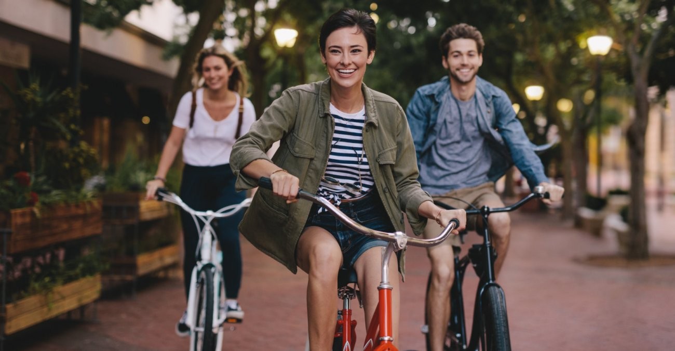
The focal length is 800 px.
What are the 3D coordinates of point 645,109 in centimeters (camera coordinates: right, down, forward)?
(479, -102, 1235)

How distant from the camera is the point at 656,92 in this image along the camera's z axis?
46.0ft

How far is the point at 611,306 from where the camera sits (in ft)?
27.8

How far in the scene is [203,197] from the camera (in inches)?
214

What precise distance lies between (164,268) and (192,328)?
15.7 ft

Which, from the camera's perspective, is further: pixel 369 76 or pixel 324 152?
pixel 369 76

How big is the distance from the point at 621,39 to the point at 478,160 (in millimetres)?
8845

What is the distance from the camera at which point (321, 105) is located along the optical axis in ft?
11.2

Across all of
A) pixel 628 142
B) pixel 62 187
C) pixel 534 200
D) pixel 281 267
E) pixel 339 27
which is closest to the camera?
pixel 339 27

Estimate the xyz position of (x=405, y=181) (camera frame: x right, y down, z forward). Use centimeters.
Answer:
(30, 3, 351)

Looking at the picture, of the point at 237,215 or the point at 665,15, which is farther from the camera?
the point at 665,15

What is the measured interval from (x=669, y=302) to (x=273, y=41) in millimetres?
13323

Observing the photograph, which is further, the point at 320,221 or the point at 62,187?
the point at 62,187

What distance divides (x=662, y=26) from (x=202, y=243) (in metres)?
9.42

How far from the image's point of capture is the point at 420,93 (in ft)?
15.9

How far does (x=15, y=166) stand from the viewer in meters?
6.43

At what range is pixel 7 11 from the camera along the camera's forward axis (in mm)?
14742

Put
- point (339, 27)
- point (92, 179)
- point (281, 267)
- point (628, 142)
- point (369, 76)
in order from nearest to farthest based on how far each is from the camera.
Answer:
point (339, 27)
point (92, 179)
point (281, 267)
point (628, 142)
point (369, 76)

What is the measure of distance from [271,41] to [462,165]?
15.7 meters

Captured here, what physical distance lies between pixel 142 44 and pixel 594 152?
5579cm

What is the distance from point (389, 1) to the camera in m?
13.9

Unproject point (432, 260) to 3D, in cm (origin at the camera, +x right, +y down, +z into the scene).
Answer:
(55, 50, 462)

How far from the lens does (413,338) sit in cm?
641
